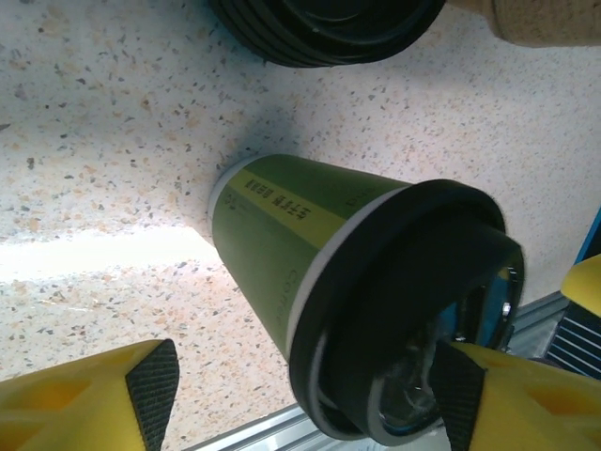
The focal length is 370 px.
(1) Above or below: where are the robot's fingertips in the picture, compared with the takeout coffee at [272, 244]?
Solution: below
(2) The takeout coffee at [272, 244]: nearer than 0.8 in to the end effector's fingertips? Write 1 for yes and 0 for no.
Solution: 0
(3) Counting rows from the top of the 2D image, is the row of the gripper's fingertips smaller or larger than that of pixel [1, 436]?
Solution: smaller
